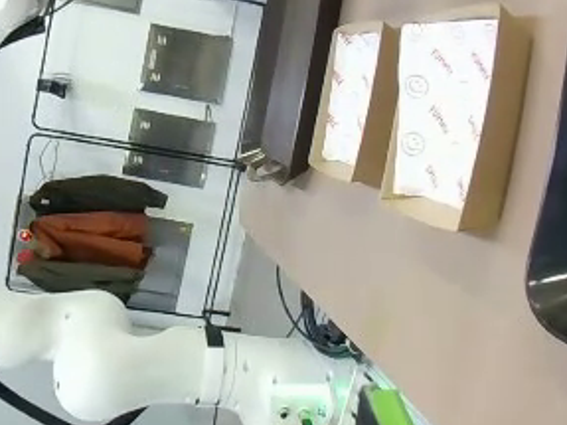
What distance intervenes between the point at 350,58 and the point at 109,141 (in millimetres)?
3713

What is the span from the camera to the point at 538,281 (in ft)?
1.165

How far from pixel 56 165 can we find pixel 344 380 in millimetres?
3575

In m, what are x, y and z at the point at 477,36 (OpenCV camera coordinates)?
(0.136, -0.118, 0.471)

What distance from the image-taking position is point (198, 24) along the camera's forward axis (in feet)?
14.186

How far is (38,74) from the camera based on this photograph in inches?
161.13

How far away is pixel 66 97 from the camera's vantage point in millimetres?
4154

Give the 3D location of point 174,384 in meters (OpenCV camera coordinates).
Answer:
(-0.142, 0.232, 0.937)

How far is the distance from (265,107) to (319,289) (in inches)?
16.11

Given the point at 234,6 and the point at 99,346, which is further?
the point at 234,6

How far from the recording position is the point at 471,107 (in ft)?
1.543

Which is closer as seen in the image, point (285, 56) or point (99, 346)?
point (99, 346)

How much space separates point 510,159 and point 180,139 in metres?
4.038

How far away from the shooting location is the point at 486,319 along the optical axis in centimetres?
44.3

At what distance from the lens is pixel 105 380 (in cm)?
88.5

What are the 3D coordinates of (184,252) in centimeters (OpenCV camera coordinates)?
(-60.6, 24.5, 438.3)

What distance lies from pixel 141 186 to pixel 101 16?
1090 millimetres

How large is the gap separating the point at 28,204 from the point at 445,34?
3.745m

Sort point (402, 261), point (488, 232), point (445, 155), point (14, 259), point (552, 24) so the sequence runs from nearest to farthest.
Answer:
point (552, 24) < point (488, 232) < point (445, 155) < point (402, 261) < point (14, 259)

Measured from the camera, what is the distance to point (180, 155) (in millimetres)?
4360

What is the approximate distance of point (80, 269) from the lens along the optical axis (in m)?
3.876

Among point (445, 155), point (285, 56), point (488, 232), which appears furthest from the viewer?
point (285, 56)

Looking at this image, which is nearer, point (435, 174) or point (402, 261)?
point (435, 174)
